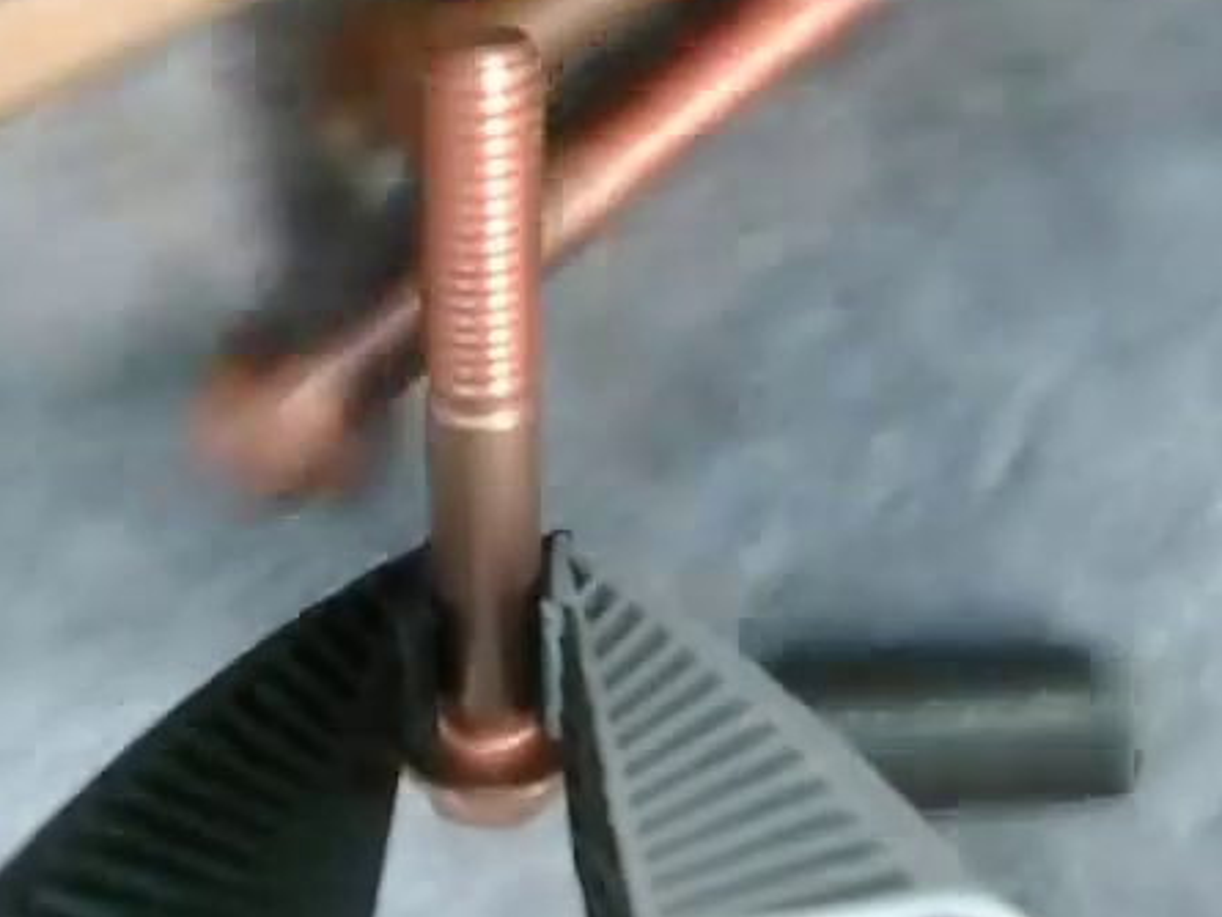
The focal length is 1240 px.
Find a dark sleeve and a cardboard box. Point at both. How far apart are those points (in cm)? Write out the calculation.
Dark sleeve: pixel (959, 720), depth ~ 14.1 cm
Cardboard box: pixel (56, 17), depth ~ 6.8 cm
Offset across the image ~ 9.5 cm
Depth offset = 14.1 - 6.8 = 7.3 cm
Total distance = sqrt(offset across the image**2 + depth offset**2) = sqrt(9.5**2 + 7.3**2) = 12.0 cm
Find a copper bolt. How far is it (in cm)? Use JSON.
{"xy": [484, 286], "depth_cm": 10.4}
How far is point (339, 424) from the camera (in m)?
0.125
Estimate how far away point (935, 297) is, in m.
0.129
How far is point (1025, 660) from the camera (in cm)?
14.4
